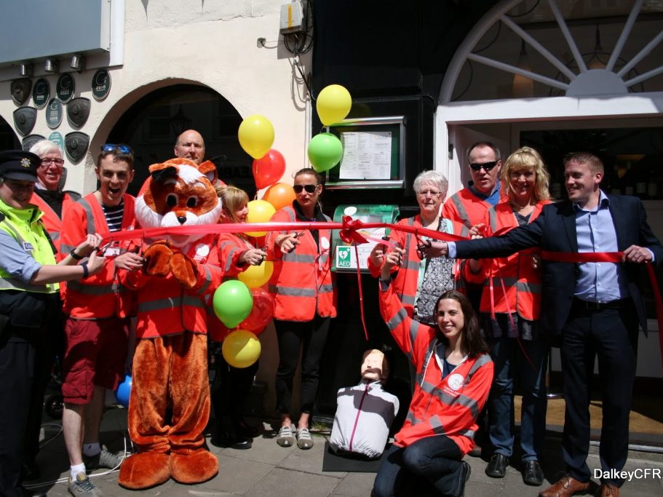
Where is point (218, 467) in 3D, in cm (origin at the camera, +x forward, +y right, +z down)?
(403, -74, 144)

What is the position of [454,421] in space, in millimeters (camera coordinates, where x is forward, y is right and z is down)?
(3443, 686, 966)

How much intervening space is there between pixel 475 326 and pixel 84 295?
2.42 meters

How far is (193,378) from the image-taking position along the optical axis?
387 centimetres

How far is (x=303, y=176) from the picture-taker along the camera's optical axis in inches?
173

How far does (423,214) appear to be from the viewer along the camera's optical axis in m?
4.13

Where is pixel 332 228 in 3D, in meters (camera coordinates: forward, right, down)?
(3.82, 0.00, -0.13)

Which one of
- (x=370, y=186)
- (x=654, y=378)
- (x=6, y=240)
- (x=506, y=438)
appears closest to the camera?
(x=6, y=240)

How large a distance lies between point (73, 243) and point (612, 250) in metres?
3.17

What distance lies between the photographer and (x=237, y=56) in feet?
17.4

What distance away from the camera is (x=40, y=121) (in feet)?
20.1

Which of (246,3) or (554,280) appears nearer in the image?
(554,280)

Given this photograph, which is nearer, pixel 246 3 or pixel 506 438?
pixel 506 438

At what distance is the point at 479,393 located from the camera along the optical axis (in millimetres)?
3461

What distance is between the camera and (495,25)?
15.8ft

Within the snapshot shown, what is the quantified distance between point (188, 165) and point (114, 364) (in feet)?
4.68

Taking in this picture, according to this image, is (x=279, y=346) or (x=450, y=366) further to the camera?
(x=279, y=346)

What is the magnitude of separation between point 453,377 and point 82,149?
14.1 feet

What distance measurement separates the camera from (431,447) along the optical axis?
11.0 ft

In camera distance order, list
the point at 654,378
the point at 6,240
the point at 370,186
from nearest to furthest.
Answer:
the point at 6,240, the point at 370,186, the point at 654,378

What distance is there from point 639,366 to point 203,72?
15.9 feet

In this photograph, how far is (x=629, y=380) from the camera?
3.50 m

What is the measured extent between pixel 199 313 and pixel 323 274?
0.98 m
